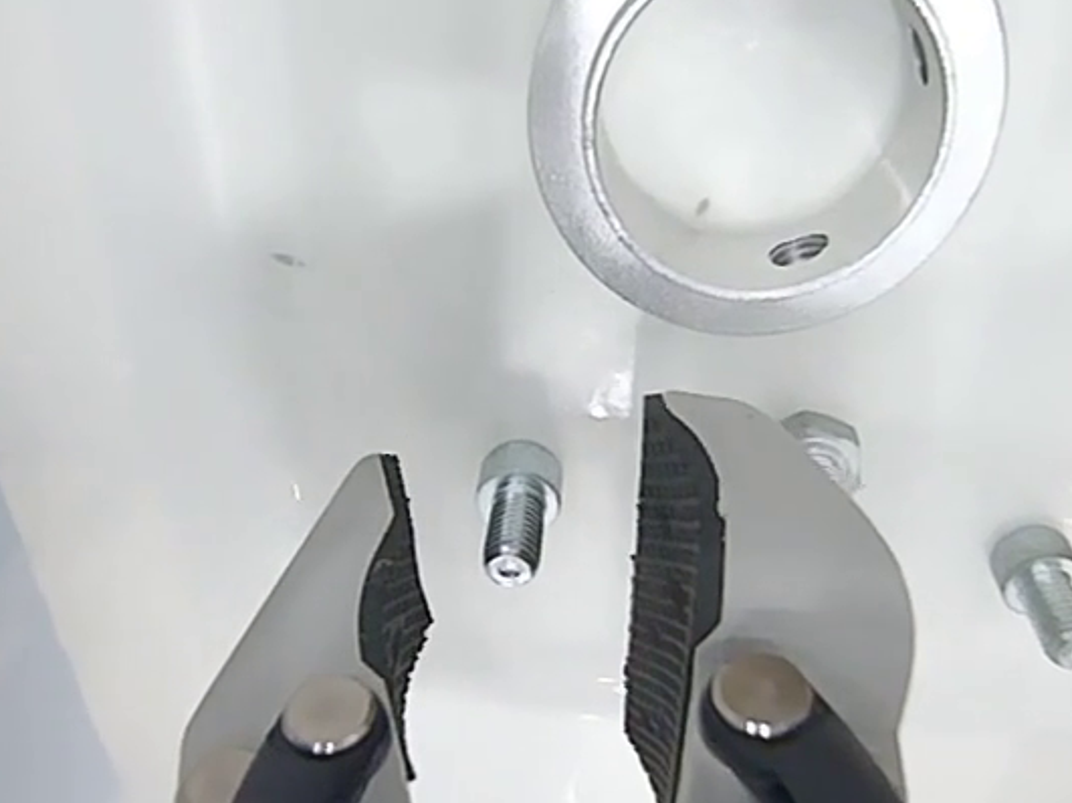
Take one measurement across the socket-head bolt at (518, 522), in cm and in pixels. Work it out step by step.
Physical size ≈ 2.2 cm
Edge pixels: (518, 440), (518, 586)
Size in pixels = 586 - 440 = 146 px
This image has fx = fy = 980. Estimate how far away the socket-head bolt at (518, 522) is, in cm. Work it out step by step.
Depth = focal length × physical size / size in pixels = 980 × 2.2 / 146 = 14.8 cm
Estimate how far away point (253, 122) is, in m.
0.118
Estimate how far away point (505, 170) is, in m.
0.120
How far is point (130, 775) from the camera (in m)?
0.198
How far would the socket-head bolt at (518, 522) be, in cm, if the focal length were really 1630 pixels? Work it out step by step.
Depth = focal length × physical size / size in pixels = 1630 × 2.2 / 146 = 24.6 cm
